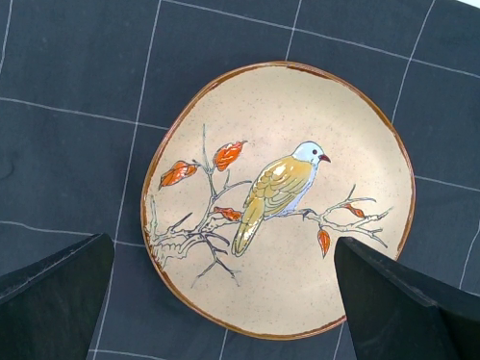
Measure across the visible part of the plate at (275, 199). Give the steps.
Real span ~ 19.5 cm
Opposite edges: (188, 304), (364, 95)
Span in the image = sqrt((364 - 188)**2 + (304 - 95)**2) = 273 px
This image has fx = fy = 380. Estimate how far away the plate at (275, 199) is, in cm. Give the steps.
Depth = focal length * real span / span in the image = 380 * 19.5 / 273 = 27.1 cm
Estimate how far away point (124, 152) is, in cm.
27.4
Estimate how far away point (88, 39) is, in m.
0.261
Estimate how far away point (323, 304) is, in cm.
29.2
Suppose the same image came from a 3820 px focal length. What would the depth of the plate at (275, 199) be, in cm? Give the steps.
Depth = focal length * real span / span in the image = 3820 * 19.5 / 273 = 272.9 cm
